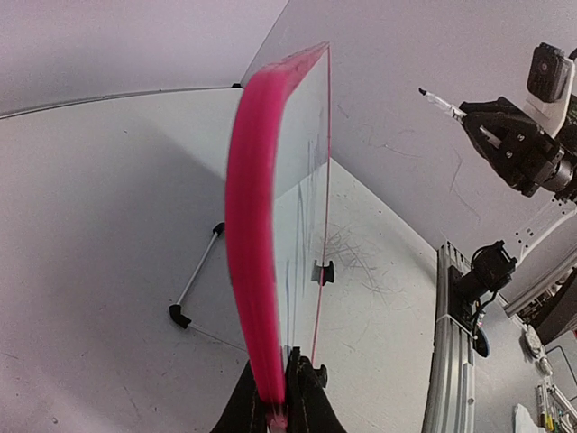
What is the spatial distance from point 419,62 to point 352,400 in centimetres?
71.3

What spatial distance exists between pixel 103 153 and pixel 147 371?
29.1 centimetres

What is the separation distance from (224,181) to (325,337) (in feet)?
0.894

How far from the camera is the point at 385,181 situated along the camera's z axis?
77.3 centimetres

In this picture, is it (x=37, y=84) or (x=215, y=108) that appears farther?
(x=215, y=108)

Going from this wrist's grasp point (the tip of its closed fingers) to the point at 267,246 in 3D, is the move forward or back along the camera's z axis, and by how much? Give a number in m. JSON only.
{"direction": "back", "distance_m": 0.049}

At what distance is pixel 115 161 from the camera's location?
0.373 meters

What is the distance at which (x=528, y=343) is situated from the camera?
63.8 centimetres

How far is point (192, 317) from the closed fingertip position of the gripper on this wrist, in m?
0.218

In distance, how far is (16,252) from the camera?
21.6 centimetres

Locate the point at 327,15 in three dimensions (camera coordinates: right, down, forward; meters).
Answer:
(0.123, -0.512, 0.689)

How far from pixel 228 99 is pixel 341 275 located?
1.646ft

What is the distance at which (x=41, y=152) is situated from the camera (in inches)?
12.06

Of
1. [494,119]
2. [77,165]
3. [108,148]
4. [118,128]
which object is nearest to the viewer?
[494,119]

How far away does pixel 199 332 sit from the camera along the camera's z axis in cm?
27.6

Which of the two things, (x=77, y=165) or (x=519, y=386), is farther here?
(x=519, y=386)

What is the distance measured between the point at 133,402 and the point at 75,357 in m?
0.061

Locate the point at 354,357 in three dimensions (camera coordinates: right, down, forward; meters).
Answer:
(0.093, 0.185, 0.351)

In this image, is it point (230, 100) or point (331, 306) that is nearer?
point (331, 306)

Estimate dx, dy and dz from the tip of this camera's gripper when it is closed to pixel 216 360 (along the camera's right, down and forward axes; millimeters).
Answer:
(-61, 90, 170)

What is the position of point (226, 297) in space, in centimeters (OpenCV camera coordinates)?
(-5.9, 9.4, 32.4)

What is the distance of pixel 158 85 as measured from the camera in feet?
1.948

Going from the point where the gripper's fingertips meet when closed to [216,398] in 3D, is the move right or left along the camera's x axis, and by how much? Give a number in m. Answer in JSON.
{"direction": "left", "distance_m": 0.058}

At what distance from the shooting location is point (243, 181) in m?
0.042

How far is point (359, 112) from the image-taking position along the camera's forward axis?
2.452 feet

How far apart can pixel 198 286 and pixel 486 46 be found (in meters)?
0.773

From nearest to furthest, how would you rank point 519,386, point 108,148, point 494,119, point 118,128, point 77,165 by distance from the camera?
point 494,119
point 77,165
point 108,148
point 118,128
point 519,386
